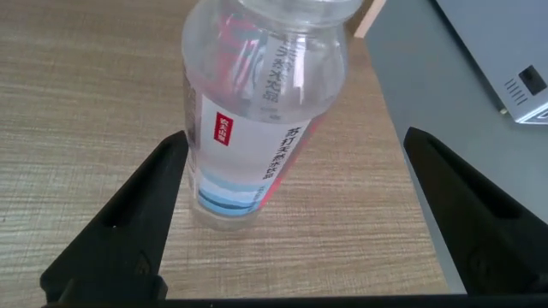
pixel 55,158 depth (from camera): 20.4 cm.
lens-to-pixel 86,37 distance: 26.2 cm.
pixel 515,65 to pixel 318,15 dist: 185.0 cm.
